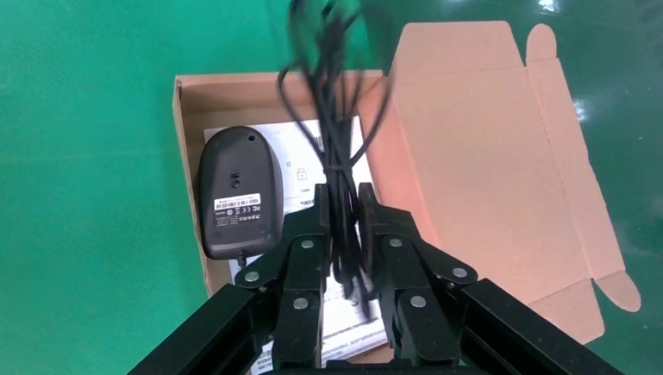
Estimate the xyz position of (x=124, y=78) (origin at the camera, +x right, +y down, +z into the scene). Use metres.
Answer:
(-0.163, -0.086, 0.291)

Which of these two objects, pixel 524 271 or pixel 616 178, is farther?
pixel 616 178

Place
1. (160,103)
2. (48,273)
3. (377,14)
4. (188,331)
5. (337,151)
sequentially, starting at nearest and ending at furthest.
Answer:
(188,331)
(337,151)
(48,273)
(160,103)
(377,14)

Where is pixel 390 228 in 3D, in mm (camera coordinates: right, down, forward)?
(19, 14, 123)

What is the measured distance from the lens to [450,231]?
0.314 metres

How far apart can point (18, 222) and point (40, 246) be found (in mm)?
21

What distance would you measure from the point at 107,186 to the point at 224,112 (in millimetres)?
107

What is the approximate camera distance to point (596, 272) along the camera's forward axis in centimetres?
37.6

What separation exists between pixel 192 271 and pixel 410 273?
0.221 metres

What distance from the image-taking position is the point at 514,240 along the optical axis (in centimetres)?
33.9

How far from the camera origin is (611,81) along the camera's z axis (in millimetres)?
541

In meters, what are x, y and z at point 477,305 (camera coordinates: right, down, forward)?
(0.035, 0.028, 0.090)

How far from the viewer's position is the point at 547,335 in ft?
0.262

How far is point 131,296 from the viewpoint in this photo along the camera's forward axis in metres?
0.257

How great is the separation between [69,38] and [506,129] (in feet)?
1.268

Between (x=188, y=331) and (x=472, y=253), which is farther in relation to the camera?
(x=472, y=253)

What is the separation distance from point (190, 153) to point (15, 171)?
0.114 meters

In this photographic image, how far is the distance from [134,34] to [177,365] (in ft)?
1.020

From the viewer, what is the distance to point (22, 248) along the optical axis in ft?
0.781

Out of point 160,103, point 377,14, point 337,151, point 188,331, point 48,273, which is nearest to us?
point 188,331

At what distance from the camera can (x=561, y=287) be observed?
0.349 metres

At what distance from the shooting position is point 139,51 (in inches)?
11.87
